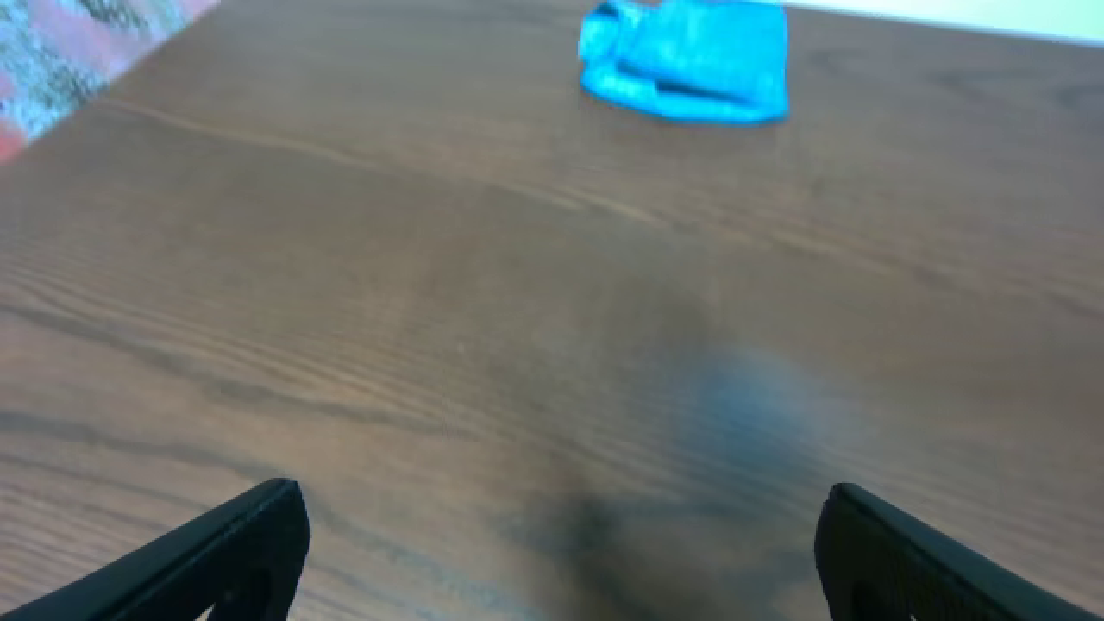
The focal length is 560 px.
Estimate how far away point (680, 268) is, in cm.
36.9
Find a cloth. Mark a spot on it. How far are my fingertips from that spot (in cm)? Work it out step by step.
Where the fingertips would meet: pixel (551, 509), depth ≈ 9.5 cm
Cloth: pixel (683, 59), depth ≈ 44.6 cm
Ahead = object depth - fingertip depth = 44.6 - 9.5 = 35.1 cm
Right of the fingertips ≈ 10.2 cm
Down from the fingertips ≈ -23.5 cm
Straight-line distance = √(ahead² + right² + down²) = √(35.1² + 10.2² + (-23.5)²) = 43.5 cm
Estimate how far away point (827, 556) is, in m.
0.09
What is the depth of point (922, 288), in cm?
35.6
